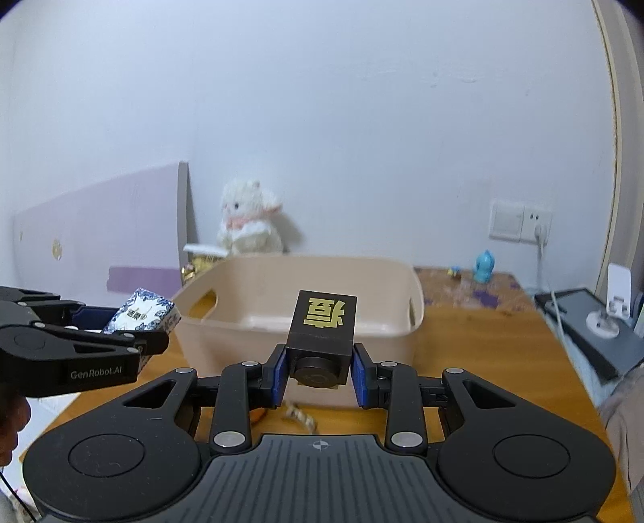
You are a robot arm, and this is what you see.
**Question:** If this photo were printed as a transparency, would the wall socket appear on the right or left when viewed face-down?
**Answer:** left

**Question:** Were the wall socket and the white plush toy swapped, would the camera then see the white plush toy to the left or right of the wall socket?
**Answer:** right

**Question:** If this photo were flipped top-to-bottom, on which side would the blue-and-white tissue pack appear, left or right?
**Answer:** left

**Question:** Moving leftward in the image from the hair clip, is the gripper heading away from or toward the blue-and-white tissue pack?
**Answer:** toward

**Question:** Compared with the wall socket, does the hair clip have more room between it and the photo's bottom edge?
**Answer:** no

